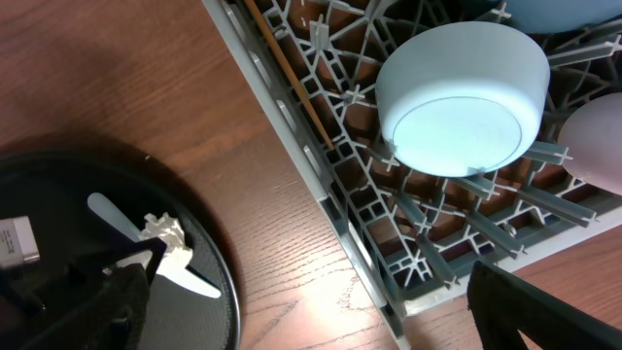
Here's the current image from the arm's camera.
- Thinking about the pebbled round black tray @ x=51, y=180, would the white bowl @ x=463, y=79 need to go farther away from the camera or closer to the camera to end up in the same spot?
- farther
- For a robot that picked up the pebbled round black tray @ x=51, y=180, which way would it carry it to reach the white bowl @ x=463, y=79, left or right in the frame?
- right
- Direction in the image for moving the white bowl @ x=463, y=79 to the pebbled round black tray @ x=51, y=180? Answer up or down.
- down
